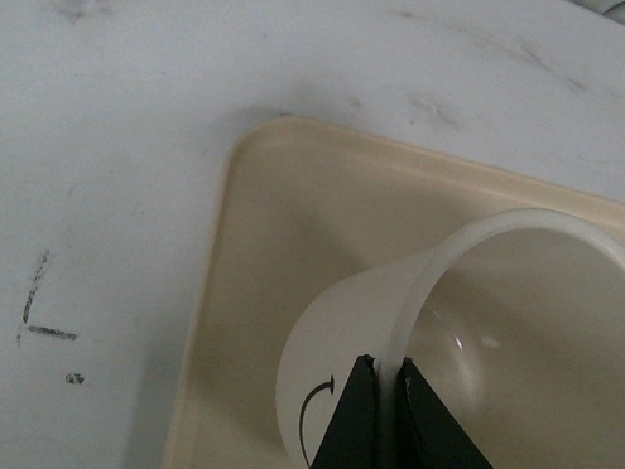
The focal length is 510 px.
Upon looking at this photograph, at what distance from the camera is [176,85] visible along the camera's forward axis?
0.230 meters

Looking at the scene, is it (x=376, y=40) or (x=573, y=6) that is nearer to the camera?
(x=376, y=40)

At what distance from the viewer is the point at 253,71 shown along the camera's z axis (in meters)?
0.245

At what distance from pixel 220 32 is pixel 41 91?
8.5cm

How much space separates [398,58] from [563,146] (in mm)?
109

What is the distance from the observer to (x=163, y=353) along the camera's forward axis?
0.188m

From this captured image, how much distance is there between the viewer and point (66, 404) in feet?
0.570

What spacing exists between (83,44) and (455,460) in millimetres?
227

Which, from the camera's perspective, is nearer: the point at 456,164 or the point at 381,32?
the point at 456,164

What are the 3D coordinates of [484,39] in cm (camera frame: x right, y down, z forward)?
(10.2, -11.5, 29.9)

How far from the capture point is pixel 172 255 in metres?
0.202

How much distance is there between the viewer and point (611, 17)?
341 millimetres

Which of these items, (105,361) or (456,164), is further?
(456,164)

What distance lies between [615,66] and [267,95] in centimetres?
24.1

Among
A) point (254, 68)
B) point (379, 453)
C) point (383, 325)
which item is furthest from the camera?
point (254, 68)

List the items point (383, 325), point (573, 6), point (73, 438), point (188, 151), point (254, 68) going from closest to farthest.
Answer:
point (383, 325)
point (73, 438)
point (188, 151)
point (254, 68)
point (573, 6)

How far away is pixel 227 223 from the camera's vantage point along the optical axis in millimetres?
211

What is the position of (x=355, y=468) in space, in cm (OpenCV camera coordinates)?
(0.6, 3.2, 6.8)

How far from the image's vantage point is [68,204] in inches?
7.81

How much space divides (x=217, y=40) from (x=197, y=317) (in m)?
0.134

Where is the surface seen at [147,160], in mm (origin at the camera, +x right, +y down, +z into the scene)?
(-69, -31, 214)

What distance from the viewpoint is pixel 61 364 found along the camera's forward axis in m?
0.178

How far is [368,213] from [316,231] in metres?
0.027
